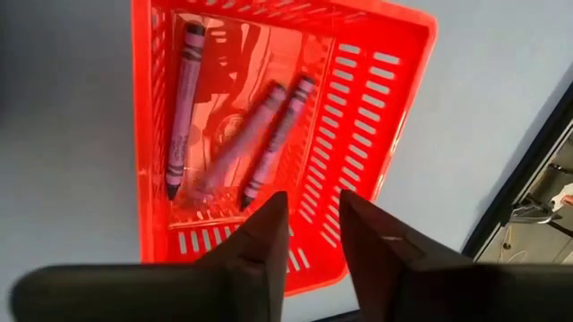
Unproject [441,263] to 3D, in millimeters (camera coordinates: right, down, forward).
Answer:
(32, 21, 59)

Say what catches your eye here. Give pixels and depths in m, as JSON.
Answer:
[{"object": "red tray", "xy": [376, 107], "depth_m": 0.146}]

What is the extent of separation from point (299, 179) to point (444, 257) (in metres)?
0.142

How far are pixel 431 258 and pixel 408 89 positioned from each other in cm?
9.1

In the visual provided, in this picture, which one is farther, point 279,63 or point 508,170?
point 508,170

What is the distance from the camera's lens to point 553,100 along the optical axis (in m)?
0.299

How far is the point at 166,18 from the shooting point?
0.119 metres

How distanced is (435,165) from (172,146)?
227 millimetres

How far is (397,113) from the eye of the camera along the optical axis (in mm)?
138

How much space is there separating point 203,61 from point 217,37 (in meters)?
0.013

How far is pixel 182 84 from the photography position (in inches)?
5.24

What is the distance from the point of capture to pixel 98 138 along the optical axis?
0.454 feet

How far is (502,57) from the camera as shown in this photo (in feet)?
0.768

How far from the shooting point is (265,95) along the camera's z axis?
0.161 metres

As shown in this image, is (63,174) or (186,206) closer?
(63,174)

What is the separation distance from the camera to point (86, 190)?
5.78 inches

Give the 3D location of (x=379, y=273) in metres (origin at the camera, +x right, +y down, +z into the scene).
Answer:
(0.024, 0.028, 0.073)

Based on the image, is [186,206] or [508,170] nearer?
[186,206]
